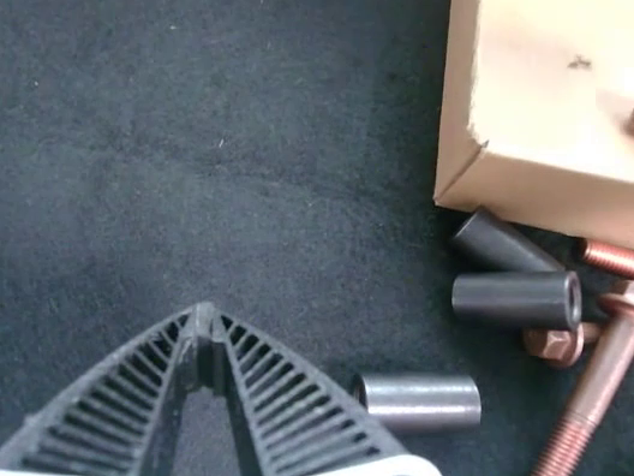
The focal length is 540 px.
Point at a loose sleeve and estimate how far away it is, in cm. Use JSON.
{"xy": [416, 400], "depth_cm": 17.5}
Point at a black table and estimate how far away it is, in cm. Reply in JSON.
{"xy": [126, 132], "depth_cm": 22.9}
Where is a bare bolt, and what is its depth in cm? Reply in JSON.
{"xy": [587, 414], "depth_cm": 17.2}
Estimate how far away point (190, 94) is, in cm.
23.8
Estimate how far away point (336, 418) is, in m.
0.092
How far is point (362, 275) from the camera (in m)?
0.205
